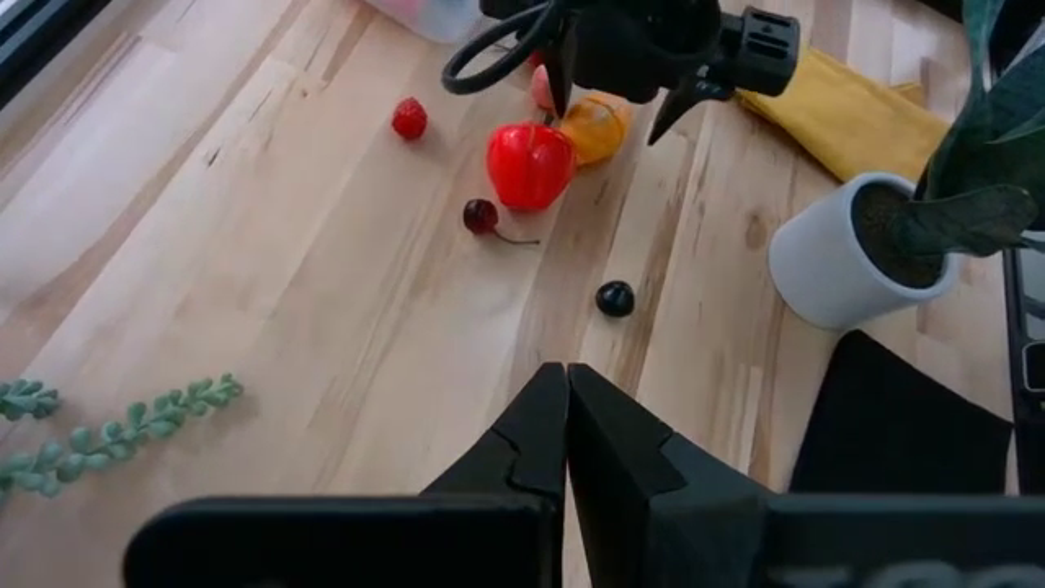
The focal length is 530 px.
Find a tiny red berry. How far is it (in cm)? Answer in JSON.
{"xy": [409, 120], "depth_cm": 34.5}
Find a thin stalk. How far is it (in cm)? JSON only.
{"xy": [516, 242], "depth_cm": 35.4}
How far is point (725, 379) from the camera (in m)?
0.364
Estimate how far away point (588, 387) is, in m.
0.091
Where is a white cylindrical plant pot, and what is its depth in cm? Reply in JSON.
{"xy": [830, 255], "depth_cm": 35.3}
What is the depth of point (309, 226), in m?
0.321
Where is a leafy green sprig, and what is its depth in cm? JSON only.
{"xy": [108, 428], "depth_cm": 25.1}
